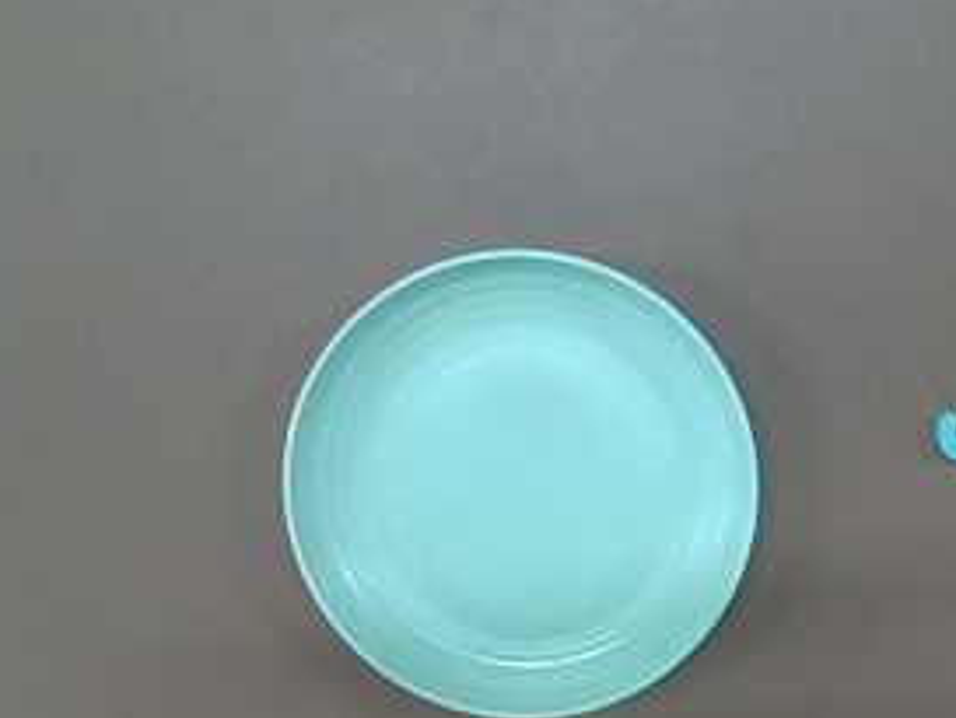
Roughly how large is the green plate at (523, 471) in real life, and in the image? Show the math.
Physical span: about 19.7 cm
Edge pixels: (285, 485), (758, 485)
Span in pixels = 758 - 285 = 473 px
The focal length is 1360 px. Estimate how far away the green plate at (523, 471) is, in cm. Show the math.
Depth = focal length * physical span / span in pixels = 1360 * 19.7 / 473 = 56.6 cm
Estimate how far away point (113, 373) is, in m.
0.584
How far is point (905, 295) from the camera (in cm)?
56.8
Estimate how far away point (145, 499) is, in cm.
59.5
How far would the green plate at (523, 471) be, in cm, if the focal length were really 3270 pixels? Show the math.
Depth = focal length * physical span / span in pixels = 3270 * 19.7 / 473 = 136.2 cm
